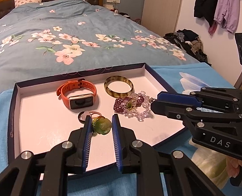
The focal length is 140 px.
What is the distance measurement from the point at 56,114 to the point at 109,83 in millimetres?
134

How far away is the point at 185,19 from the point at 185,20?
0.02 m

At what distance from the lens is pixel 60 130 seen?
19.0 centimetres

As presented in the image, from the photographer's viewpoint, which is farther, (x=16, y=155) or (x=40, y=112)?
(x=40, y=112)

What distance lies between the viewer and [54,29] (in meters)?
0.67

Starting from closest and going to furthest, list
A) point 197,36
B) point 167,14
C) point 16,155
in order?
1. point 16,155
2. point 197,36
3. point 167,14

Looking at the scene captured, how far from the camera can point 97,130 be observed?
0.12 meters

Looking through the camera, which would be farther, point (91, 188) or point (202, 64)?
point (202, 64)

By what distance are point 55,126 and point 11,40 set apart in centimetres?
65.5

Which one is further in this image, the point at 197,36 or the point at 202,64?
the point at 197,36

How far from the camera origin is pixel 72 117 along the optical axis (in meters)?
0.21

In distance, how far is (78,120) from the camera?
0.693ft

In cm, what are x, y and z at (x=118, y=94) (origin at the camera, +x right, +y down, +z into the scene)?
(-0.4, -0.6, 26.0)

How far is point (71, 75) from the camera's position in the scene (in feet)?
0.82

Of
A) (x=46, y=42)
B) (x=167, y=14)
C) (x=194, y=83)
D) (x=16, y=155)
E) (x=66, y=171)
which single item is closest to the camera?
(x=66, y=171)

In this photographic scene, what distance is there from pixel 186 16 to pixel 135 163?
6.734 ft

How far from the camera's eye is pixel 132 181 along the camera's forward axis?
0.513 feet

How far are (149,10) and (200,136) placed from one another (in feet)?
8.65

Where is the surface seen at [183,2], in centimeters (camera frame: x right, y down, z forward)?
(96.4, -131.2, 142.5)

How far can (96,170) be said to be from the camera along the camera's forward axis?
0.14m

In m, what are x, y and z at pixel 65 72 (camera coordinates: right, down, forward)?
(-0.181, -0.083, 0.408)

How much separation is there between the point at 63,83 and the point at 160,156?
0.749ft

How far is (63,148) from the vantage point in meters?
0.07
